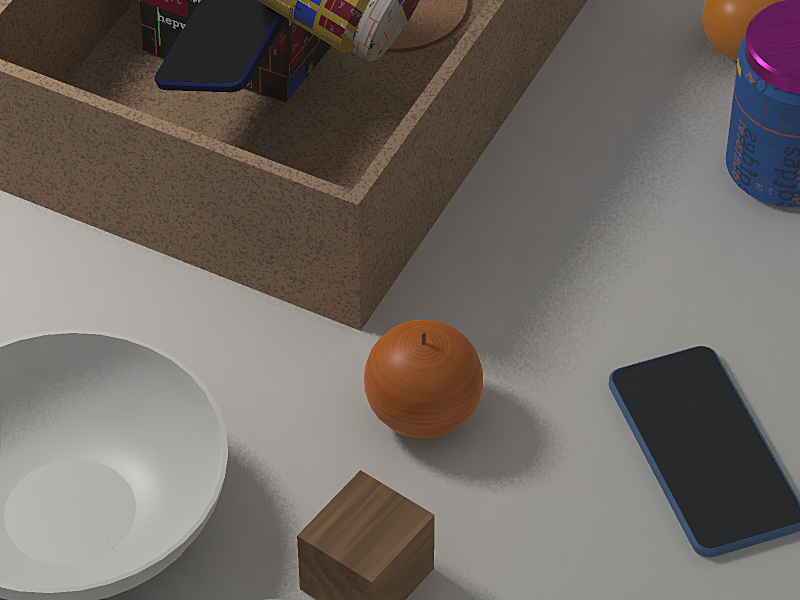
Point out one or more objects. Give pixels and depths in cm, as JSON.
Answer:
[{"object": "block", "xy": [366, 545], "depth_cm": 161.3}]

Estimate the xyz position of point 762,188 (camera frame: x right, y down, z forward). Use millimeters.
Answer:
(244, -75, 1851)

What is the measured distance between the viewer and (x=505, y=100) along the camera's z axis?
6.247 ft

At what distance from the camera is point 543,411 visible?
1749mm

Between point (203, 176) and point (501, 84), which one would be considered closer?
point (203, 176)

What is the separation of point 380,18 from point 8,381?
1.100 feet

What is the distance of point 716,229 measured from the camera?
185.1 centimetres

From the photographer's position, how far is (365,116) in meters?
1.92

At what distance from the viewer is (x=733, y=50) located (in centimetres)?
192.8

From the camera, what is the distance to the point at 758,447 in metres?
1.72

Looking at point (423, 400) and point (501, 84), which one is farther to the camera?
point (501, 84)

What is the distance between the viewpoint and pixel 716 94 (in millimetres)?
1936

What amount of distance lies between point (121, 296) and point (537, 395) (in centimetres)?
28.4

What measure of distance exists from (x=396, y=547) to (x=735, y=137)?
414mm

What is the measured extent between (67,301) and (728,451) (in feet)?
1.46

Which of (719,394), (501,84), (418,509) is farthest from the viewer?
(501,84)

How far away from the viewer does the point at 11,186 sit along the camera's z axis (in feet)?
6.13

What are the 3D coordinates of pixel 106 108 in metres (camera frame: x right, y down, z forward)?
(-0.187, -0.122, 1.759)
